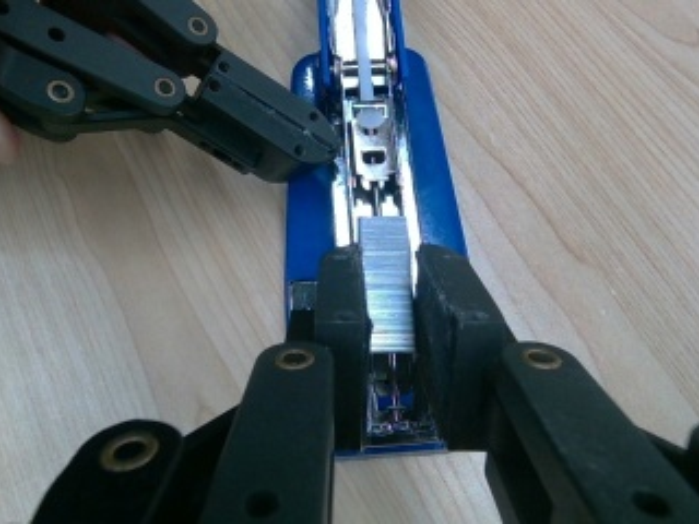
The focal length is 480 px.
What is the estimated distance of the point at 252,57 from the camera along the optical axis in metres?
0.180

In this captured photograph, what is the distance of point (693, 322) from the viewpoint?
0.150 metres

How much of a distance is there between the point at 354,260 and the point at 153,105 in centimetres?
6.3

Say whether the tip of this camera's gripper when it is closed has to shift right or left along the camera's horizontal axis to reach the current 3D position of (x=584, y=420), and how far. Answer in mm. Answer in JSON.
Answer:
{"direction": "right", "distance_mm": 19}

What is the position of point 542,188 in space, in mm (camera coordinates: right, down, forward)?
(67, -25, 164)

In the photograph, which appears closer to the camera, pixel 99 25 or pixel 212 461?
pixel 212 461

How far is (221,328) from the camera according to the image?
150mm

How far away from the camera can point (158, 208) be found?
0.162 m

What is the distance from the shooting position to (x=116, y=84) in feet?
0.350

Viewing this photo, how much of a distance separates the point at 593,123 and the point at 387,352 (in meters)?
0.131

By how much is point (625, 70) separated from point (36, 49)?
189 millimetres

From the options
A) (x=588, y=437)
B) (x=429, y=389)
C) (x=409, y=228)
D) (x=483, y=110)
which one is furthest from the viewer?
(x=483, y=110)

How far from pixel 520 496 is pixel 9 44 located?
0.127 metres

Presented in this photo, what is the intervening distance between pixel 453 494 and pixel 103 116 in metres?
0.136

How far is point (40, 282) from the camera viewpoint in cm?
15.5

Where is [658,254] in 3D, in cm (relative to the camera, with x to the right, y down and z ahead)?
(10.3, -0.2, 15.6)

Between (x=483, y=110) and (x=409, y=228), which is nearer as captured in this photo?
(x=409, y=228)

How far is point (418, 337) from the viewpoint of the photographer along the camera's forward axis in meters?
0.093

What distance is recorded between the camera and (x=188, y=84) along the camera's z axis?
166 millimetres

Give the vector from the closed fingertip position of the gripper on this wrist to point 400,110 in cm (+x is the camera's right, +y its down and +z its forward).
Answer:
(0.6, -5.1, 2.8)

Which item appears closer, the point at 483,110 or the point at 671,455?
the point at 671,455

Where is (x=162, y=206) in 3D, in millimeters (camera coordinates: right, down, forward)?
(-64, -19, 163)

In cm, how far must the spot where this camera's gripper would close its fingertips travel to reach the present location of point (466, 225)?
5.9

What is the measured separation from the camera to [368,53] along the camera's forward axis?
5.60 inches

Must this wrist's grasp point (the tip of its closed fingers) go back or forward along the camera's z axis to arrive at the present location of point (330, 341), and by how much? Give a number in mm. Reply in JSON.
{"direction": "back", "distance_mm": 38}

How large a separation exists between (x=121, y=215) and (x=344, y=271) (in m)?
0.109

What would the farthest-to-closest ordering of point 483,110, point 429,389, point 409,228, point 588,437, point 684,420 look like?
point 483,110
point 684,420
point 409,228
point 429,389
point 588,437
